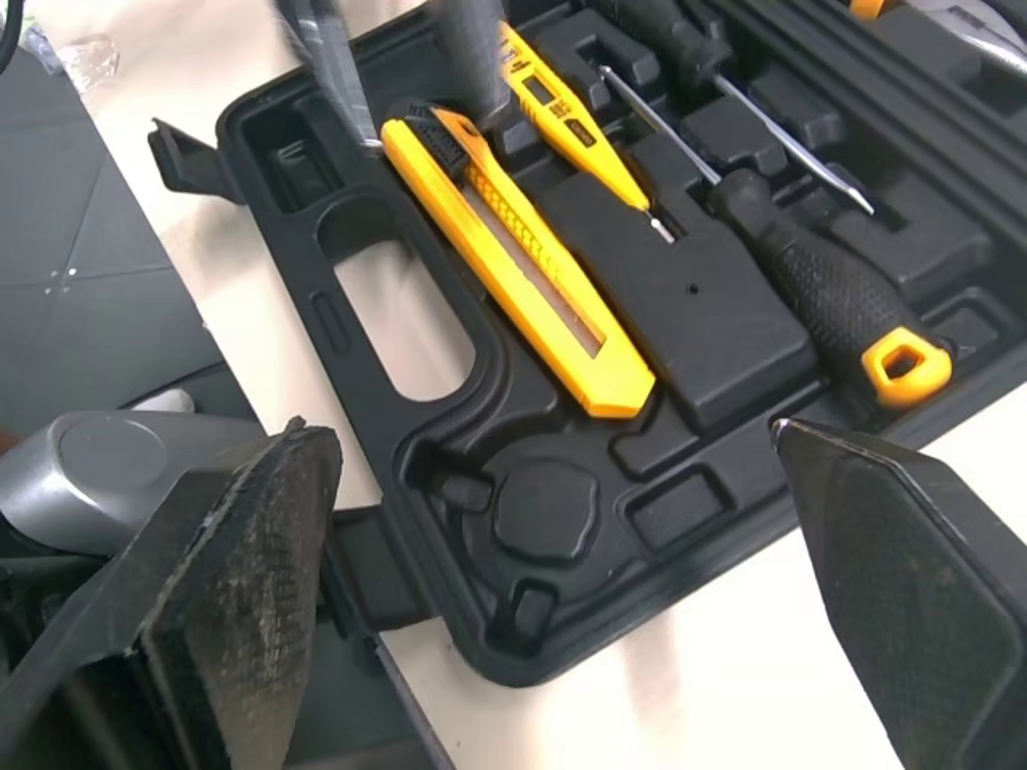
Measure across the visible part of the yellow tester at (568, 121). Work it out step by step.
Actual size ≈ 1.7 cm
Endpoints: (546, 138), (586, 109)
Size in pixels = √((586 - 546)² + (138 - 109)²) = 49 px
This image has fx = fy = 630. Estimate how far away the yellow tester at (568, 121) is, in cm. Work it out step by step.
Depth = focal length × actual size / size in pixels = 630 × 1.7 / 49 = 21.9 cm
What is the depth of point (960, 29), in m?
0.204
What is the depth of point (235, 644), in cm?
6.2
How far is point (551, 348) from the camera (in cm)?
18.2
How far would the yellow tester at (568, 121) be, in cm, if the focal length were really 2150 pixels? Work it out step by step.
Depth = focal length × actual size / size in pixels = 2150 × 1.7 / 49 = 74.6 cm
